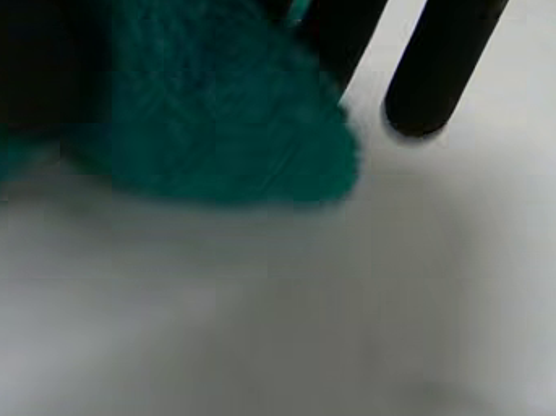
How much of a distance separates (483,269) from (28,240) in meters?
0.10

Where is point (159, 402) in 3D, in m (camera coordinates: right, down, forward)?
(-0.018, 0.030, 0.100)

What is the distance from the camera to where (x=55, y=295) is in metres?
0.11

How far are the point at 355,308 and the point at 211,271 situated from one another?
2.8 cm

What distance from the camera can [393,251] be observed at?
14.3 centimetres

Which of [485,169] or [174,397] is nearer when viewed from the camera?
[174,397]

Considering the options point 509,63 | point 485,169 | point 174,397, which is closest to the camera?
point 174,397

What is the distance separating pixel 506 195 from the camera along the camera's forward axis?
176mm

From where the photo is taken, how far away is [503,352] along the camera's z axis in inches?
5.10

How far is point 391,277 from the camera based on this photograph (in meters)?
0.14

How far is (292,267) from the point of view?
0.13 meters

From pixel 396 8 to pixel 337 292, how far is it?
7.11 inches

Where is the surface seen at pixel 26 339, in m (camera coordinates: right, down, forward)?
(-0.040, 0.021, 0.101)

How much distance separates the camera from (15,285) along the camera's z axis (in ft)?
0.36

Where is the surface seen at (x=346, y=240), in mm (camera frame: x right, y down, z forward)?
(14, 7, 141)

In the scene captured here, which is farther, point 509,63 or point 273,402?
point 509,63

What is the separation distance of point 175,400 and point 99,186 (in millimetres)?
52

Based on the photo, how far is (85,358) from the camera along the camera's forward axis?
0.10 m

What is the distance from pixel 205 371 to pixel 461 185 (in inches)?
3.74

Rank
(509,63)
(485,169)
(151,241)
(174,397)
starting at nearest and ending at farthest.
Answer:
1. (174,397)
2. (151,241)
3. (485,169)
4. (509,63)

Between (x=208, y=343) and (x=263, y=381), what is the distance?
0.036ft

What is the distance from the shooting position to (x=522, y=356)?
0.428ft

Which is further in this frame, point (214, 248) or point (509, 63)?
point (509, 63)
